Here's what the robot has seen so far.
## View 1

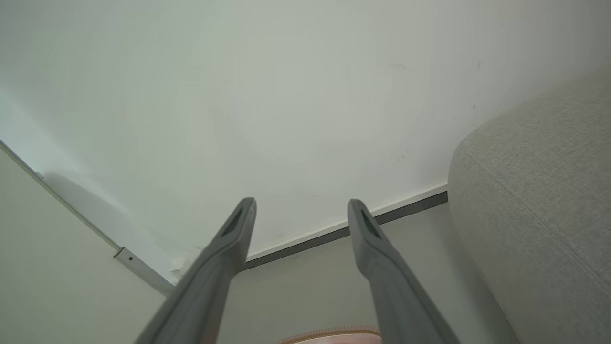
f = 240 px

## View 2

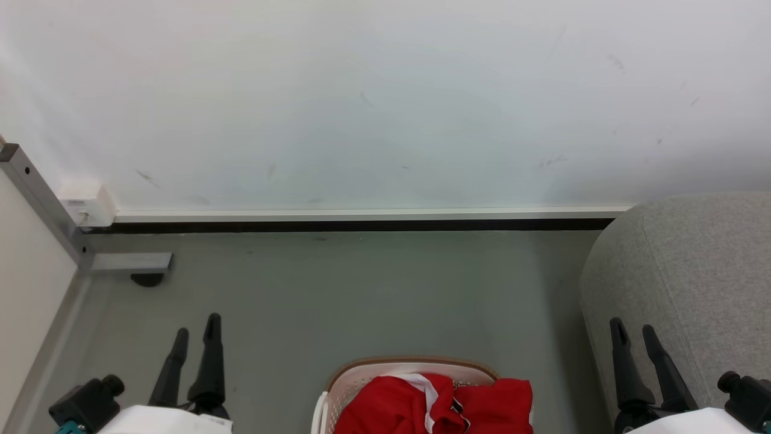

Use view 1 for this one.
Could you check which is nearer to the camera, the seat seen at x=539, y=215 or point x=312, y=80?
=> seat seen at x=539, y=215
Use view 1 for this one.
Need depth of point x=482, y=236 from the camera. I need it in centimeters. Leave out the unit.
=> 31.5
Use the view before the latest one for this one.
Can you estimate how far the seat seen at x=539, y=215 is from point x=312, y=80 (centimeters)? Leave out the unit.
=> 50.6
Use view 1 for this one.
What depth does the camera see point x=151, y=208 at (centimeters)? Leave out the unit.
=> 86.4
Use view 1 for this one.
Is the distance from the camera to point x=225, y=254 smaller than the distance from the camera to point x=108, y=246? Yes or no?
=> yes
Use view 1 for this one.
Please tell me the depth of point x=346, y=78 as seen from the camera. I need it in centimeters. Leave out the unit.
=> 56.1
